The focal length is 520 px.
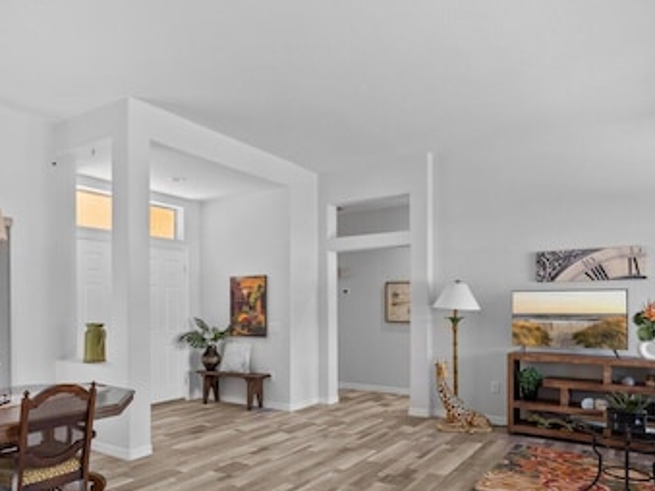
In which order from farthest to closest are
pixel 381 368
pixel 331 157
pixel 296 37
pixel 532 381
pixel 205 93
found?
pixel 381 368 > pixel 331 157 > pixel 532 381 > pixel 205 93 > pixel 296 37

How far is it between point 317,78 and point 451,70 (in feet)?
3.38

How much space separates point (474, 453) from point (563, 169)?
9.97ft

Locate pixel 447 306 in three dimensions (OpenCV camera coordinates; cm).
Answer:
(123, 67, 563)

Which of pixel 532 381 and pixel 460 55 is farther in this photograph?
pixel 532 381

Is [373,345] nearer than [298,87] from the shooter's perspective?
No

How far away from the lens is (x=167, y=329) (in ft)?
22.5

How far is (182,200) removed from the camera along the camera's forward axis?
7.31 metres

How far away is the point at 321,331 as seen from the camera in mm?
6997

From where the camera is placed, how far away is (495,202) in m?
6.07

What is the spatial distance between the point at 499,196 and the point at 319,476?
3.71 meters

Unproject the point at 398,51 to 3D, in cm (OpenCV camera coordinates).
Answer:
(47, -135, 400)

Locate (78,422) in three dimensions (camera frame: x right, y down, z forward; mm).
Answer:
(-1383, 976, 2649)

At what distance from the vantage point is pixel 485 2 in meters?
3.47

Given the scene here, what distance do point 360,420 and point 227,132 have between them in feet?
11.5

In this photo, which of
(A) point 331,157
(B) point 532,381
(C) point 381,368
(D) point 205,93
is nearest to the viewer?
(D) point 205,93

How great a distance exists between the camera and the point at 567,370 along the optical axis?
17.9 feet

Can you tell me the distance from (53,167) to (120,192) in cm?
116

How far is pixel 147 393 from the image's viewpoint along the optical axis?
4.31 m

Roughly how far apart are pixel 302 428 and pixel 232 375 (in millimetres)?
1605

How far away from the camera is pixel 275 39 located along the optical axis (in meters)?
3.72

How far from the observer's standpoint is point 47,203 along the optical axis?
4.90 meters

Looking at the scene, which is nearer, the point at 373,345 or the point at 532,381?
the point at 532,381
